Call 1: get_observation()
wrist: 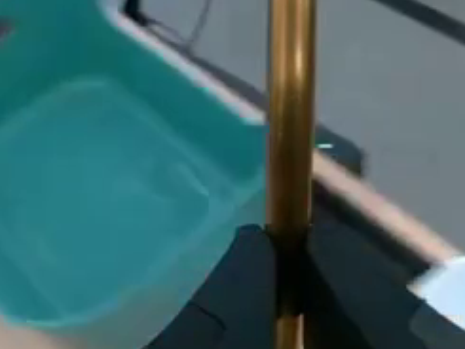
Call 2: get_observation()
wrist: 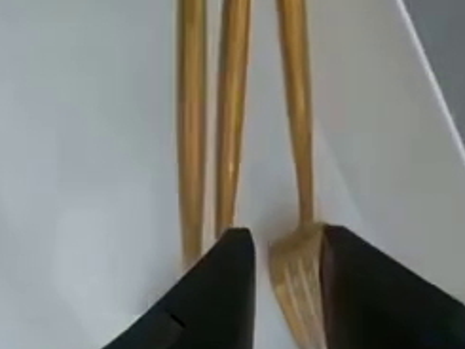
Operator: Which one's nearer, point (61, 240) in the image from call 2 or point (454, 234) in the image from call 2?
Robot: Point (454, 234) in the image from call 2
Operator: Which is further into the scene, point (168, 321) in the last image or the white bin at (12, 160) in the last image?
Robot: The white bin at (12, 160) in the last image
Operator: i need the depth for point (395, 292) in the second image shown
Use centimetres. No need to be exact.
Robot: 8 cm
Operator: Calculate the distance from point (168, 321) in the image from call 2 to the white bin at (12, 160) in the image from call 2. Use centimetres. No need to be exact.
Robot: 15 cm
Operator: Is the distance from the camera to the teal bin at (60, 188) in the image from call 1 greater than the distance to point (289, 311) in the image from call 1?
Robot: Yes
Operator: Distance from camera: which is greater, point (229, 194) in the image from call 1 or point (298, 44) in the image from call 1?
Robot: Point (229, 194) in the image from call 1
